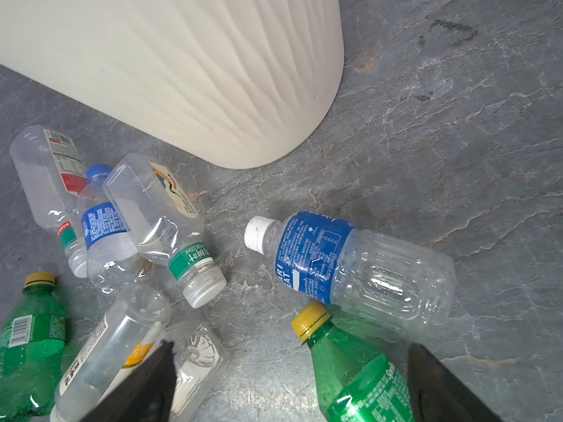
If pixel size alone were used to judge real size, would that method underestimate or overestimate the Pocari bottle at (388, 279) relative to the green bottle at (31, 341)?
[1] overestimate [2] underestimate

[1] overestimate

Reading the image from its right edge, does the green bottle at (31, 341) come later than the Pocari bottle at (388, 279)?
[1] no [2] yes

[2] yes

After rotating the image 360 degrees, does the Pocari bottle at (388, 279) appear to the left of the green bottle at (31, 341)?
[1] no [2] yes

[1] no

